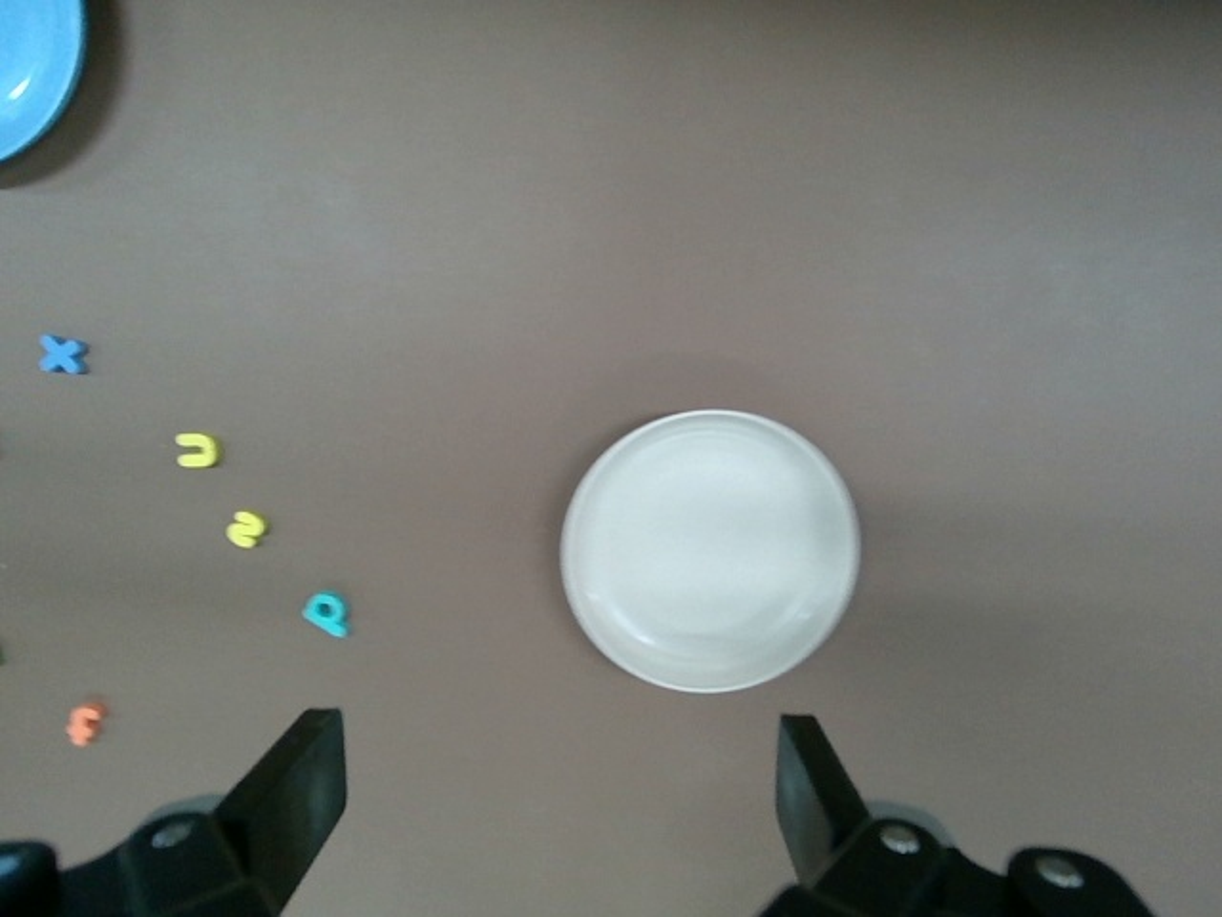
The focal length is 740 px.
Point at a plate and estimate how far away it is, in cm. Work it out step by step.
Location: (711, 543)
Endpoints: (562, 552), (858, 552)
Size in pixels = 858 - 562 = 296 px
Physical size ≈ 20.1 cm
Depth = focal length · physical size / size in pixels = 740 · 20.1 / 296 = 50.3 cm
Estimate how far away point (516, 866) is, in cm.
56.3
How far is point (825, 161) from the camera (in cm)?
48.1
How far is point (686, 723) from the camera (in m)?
0.544
